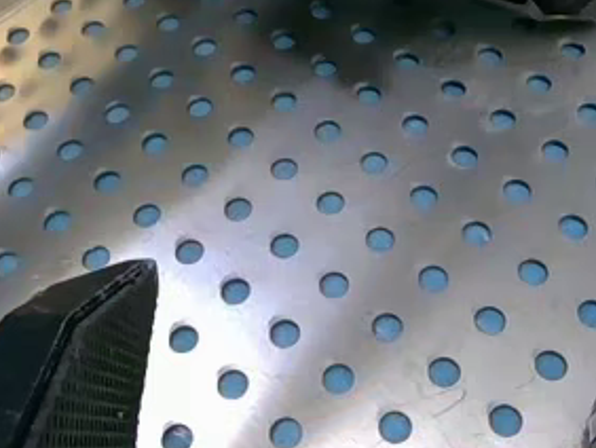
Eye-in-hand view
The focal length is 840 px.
I'd like the distance from the camera to the spot at pixel (387, 402). Use inches.
About 6.4 in
Are the camera and the spot at pixel (387, 58) separated by more than 5 in? (yes/no)
Yes
Compute the depth of the spot at pixel (506, 419) in camera coordinates. Use inches.
About 6.3 in
I'd like the distance from the camera to the spot at pixel (301, 30). Use inches.
About 8.6 in
